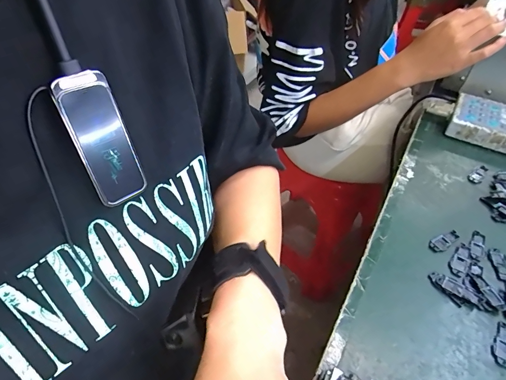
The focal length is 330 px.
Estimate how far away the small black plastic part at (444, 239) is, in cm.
36.3
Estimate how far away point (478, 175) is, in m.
0.438
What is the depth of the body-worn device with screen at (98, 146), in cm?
16.6
